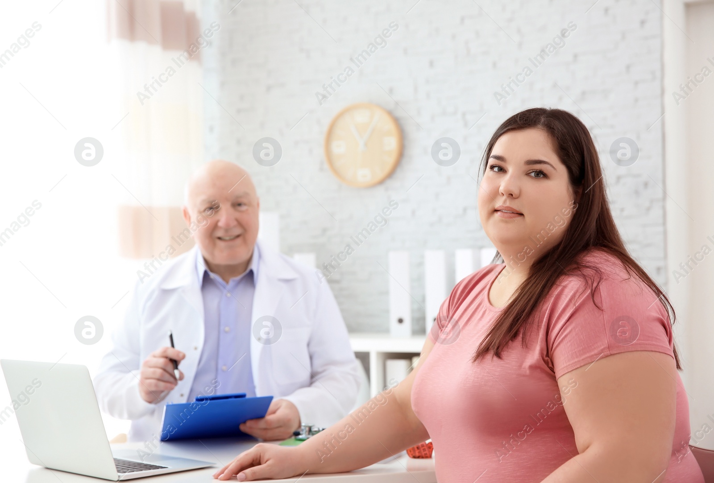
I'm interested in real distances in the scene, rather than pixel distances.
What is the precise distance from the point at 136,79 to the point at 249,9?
46.5 inches

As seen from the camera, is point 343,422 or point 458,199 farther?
point 458,199

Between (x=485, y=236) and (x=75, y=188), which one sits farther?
(x=485, y=236)

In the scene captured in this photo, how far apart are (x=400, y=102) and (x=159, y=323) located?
94.8 inches

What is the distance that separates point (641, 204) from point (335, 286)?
1.94 m

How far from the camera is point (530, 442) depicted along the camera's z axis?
122cm

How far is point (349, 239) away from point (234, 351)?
203cm

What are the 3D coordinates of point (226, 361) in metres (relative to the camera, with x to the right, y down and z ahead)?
(-0.48, 0.44, 2.41)

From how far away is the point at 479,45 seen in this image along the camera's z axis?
4020 millimetres

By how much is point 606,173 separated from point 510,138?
8.23 ft

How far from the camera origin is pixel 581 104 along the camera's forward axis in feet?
12.3

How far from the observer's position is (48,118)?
10.6 ft

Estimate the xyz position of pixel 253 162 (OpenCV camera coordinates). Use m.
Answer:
(-0.74, -0.56, 4.64)

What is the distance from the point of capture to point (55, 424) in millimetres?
1519

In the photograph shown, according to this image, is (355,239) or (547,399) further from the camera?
(355,239)

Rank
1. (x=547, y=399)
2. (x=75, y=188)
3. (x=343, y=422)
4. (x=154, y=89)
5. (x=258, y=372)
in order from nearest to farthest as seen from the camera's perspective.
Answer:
(x=547, y=399)
(x=343, y=422)
(x=258, y=372)
(x=75, y=188)
(x=154, y=89)

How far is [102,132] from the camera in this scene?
11.9 feet

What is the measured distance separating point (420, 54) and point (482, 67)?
0.42 m

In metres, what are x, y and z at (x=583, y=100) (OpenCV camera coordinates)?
(1.30, -0.81, 3.75)

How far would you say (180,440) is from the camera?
1871 mm

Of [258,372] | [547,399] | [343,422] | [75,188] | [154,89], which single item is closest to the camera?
[547,399]

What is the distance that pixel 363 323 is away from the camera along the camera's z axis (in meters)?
4.33

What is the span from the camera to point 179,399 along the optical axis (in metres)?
2.28
